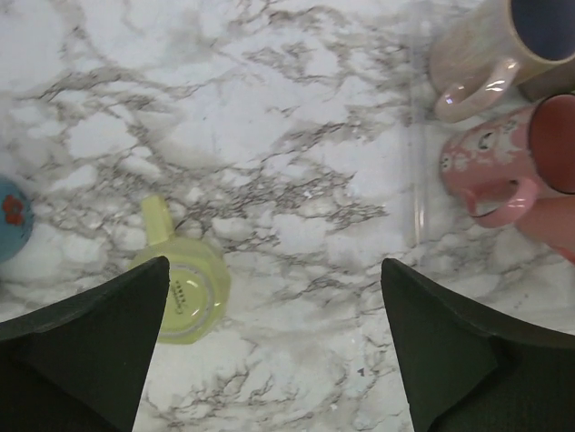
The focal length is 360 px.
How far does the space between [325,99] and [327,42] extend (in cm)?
6.1

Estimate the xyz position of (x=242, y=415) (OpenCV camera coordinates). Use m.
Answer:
(-0.045, 0.196, 0.346)

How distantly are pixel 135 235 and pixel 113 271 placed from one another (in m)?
0.038

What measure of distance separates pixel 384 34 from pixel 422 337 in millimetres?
377

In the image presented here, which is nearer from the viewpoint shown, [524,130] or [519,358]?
[519,358]

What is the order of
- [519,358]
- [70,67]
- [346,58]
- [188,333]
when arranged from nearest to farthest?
[519,358] → [188,333] → [70,67] → [346,58]

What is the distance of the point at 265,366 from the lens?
352 millimetres

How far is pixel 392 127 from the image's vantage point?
389 millimetres

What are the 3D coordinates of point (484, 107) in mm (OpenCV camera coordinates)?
(175, -96, 314)

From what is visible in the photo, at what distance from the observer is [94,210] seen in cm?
32.2

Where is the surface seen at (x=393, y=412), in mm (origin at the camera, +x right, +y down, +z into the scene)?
(116, 214, 381)

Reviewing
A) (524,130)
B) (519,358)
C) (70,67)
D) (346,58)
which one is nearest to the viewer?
(519,358)

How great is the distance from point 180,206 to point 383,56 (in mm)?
270

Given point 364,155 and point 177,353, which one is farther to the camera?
point 364,155

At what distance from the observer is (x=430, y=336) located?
0.321 ft

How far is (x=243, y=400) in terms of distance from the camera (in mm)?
347

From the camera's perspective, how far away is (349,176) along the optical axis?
0.376m

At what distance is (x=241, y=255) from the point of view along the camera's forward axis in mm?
350

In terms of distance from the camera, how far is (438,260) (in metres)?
0.397

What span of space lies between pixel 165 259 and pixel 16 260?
248 mm

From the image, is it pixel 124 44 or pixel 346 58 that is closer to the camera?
pixel 124 44

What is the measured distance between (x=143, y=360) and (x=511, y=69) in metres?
0.348

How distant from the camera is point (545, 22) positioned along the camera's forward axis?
0.317 m
